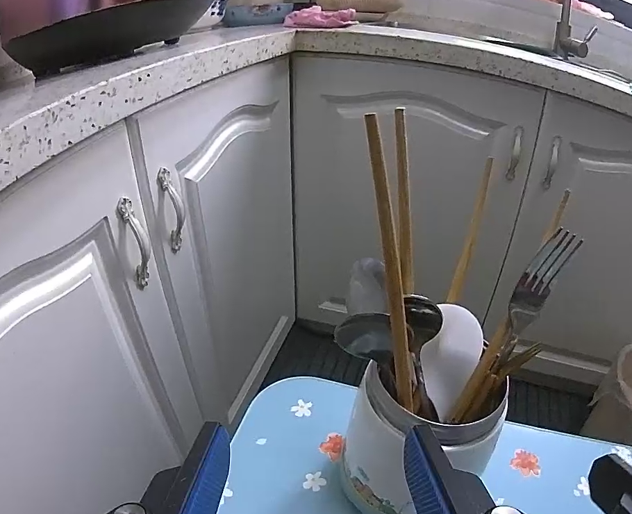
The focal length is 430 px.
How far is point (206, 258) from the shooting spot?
600mm

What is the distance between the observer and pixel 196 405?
0.632 meters

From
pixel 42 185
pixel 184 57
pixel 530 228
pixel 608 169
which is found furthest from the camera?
pixel 530 228

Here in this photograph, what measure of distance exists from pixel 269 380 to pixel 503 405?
0.813 metres

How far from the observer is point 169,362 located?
535 mm

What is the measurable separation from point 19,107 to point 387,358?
1.172 ft

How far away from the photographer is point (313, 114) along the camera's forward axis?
0.793 meters

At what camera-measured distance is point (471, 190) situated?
0.775 metres

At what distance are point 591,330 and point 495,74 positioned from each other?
61.1 centimetres

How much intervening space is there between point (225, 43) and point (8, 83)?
443 mm

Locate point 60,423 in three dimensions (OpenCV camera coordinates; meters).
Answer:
(-0.248, 0.149, 0.335)

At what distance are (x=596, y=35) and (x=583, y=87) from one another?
23.38 inches

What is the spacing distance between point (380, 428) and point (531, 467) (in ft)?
0.622

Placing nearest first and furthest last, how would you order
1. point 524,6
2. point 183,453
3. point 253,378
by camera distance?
point 183,453, point 253,378, point 524,6

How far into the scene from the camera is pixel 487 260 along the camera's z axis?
0.844 metres

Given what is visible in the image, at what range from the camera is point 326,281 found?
3.328 feet

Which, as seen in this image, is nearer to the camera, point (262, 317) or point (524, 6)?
point (262, 317)

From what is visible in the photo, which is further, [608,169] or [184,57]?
[608,169]

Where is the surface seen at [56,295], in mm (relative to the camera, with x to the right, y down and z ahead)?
(-229, 25, 329)

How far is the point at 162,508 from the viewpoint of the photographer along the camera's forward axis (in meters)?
0.075

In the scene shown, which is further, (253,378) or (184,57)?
(253,378)

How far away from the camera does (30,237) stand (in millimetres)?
290

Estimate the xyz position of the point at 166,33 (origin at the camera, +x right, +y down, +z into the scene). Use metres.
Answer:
(-0.200, -0.317, 0.510)
